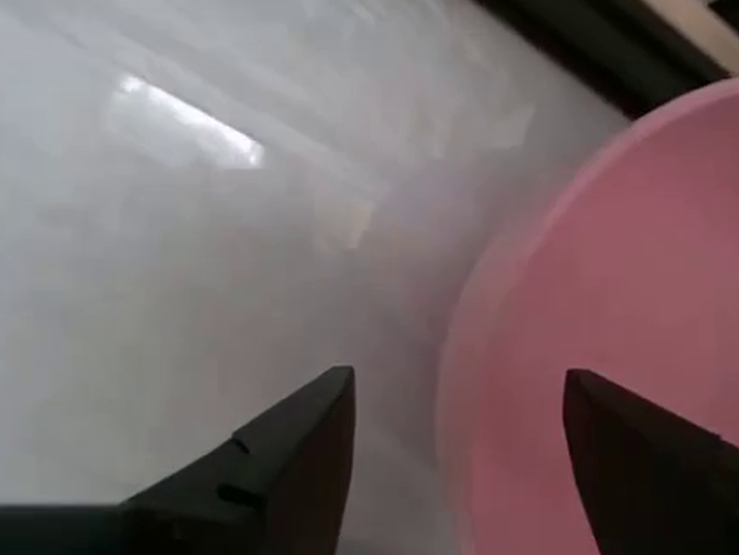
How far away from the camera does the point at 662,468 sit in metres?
0.067

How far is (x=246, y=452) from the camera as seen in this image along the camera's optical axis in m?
0.071

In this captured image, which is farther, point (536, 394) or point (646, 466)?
point (536, 394)

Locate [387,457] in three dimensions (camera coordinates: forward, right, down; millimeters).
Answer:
(153, 5, 49)

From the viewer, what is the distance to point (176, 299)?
0.143m

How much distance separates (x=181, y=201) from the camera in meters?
0.143

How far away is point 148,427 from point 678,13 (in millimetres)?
175

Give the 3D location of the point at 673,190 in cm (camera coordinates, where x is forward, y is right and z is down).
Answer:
(14.2, 7.8, -2.2)

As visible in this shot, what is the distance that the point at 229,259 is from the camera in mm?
145

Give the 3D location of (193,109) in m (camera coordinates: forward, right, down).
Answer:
(0.144, -0.043, -0.041)

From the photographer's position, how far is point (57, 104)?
140 millimetres

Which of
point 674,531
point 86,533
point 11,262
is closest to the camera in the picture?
point 86,533

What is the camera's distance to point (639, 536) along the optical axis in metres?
0.073

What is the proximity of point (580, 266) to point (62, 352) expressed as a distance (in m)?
0.131

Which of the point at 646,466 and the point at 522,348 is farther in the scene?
the point at 522,348

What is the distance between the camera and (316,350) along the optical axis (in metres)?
0.148

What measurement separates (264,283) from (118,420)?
49mm

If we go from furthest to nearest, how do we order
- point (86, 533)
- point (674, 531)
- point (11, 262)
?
point (11, 262) > point (674, 531) > point (86, 533)

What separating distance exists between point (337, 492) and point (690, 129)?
11.3cm

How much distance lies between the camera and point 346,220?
0.148 m

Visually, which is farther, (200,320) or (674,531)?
(200,320)

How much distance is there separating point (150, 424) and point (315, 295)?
5.2cm

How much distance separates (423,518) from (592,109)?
123mm
